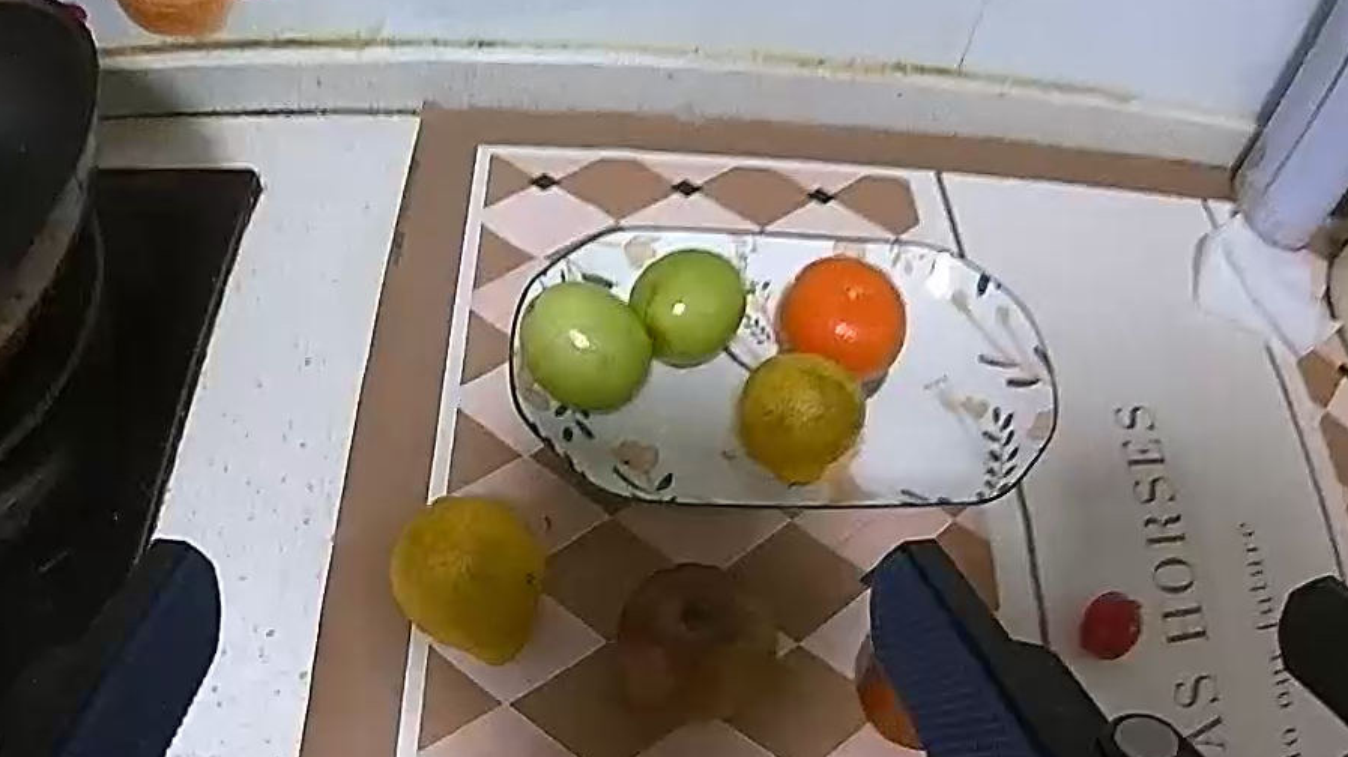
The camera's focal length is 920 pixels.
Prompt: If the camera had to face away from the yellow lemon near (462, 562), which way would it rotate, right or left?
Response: right

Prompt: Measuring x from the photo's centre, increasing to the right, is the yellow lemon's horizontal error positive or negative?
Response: negative

